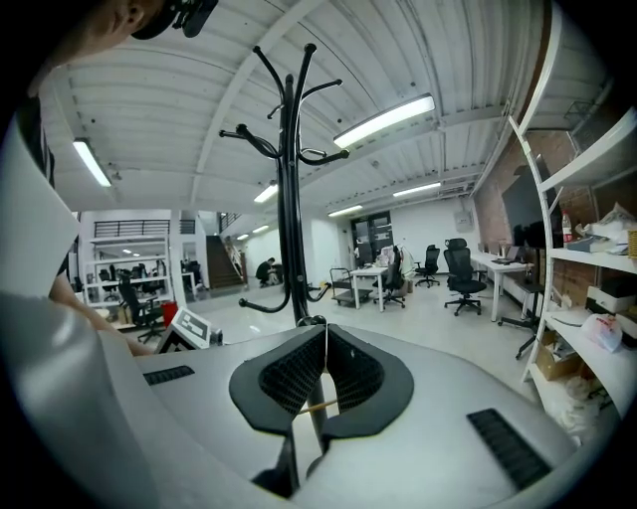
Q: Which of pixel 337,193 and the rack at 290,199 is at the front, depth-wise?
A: the rack at 290,199
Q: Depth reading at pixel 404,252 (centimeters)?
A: 259 cm
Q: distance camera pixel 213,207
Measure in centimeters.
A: 339 cm
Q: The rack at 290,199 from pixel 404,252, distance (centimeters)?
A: 278 cm
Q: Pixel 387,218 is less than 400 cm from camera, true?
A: no
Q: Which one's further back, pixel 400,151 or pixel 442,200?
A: pixel 442,200
